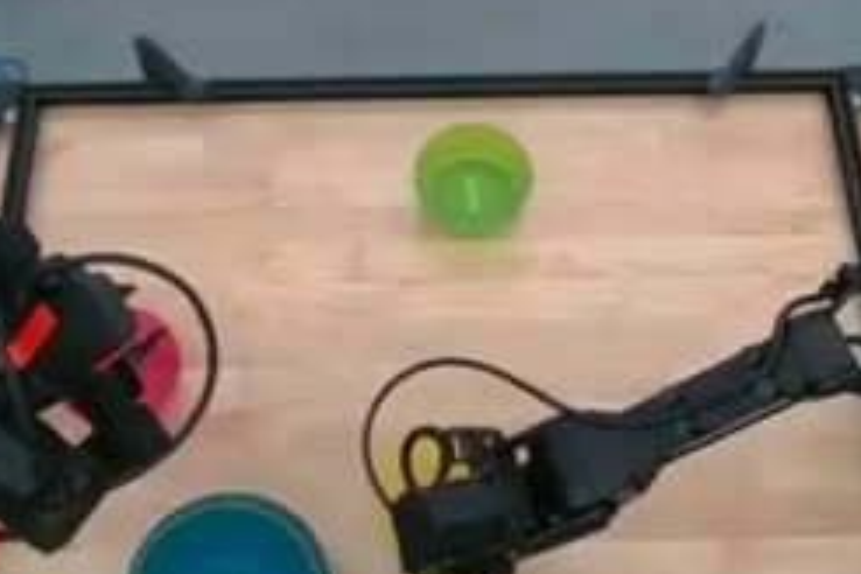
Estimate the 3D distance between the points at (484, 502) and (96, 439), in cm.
26.7
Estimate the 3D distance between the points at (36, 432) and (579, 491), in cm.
35.1
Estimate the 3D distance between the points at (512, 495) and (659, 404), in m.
0.125
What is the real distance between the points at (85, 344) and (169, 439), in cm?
9.0
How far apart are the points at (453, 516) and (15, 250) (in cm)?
33.9
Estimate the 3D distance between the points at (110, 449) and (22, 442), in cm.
11.0
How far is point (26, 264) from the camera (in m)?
0.712
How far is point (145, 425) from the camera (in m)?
0.709
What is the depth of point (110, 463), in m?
0.717
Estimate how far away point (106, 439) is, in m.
0.712
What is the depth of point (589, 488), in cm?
74.8
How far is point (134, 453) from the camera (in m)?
0.703
